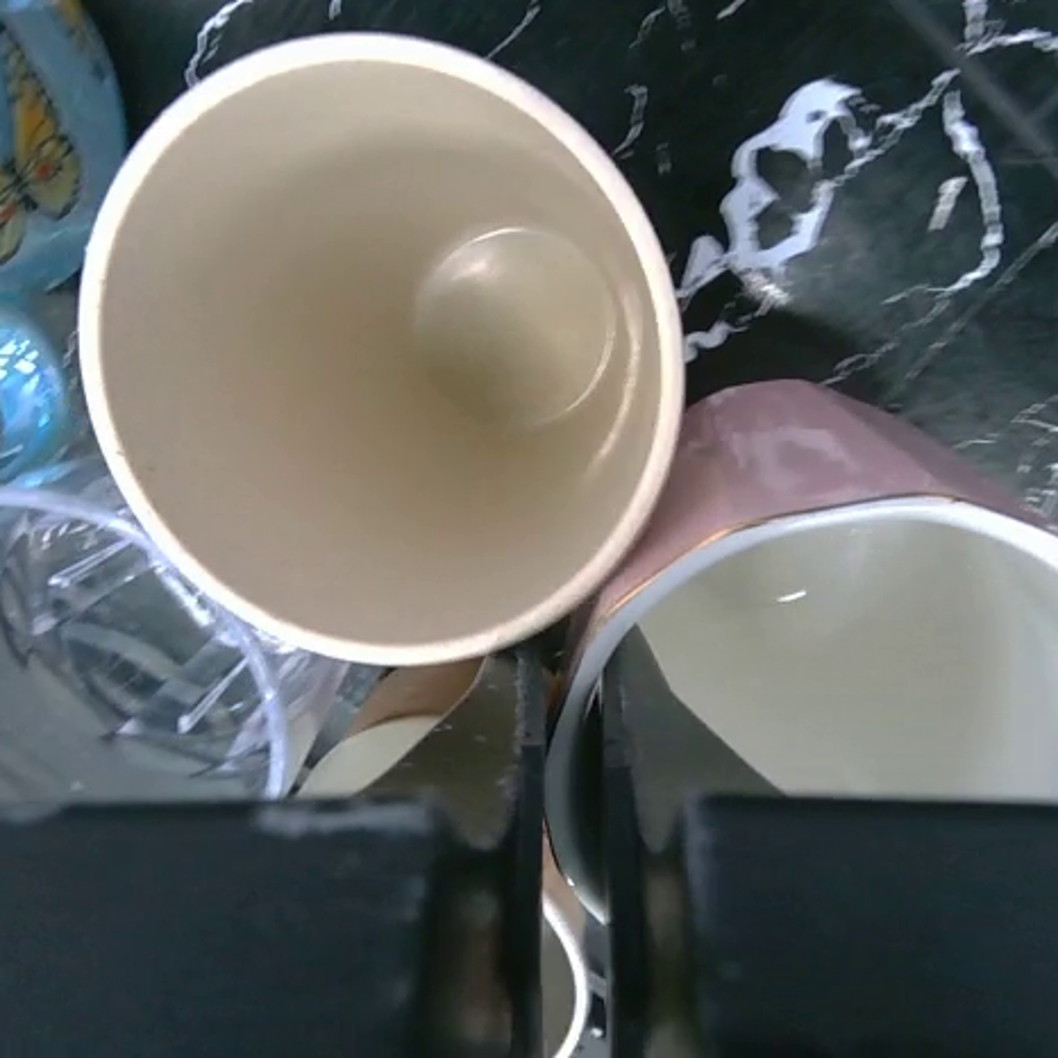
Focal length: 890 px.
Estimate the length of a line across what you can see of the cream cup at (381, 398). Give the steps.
Actual size ≈ 8.0 cm
Opposite edges: (381, 35), (381, 664)
Size in pixels = 664 - 35 = 629 px
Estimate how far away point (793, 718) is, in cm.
18.0
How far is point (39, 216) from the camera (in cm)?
18.0
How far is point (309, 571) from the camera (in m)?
0.137
